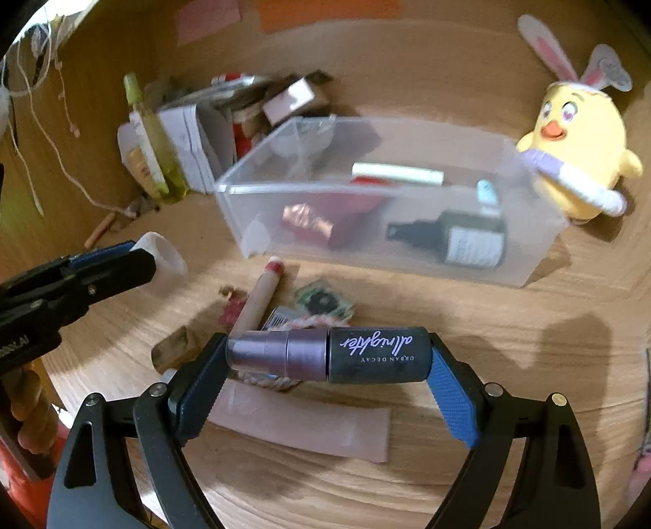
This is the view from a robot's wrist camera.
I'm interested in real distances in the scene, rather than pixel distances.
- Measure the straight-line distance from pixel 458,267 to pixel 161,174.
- 383 millimetres
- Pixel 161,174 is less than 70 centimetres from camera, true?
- Yes
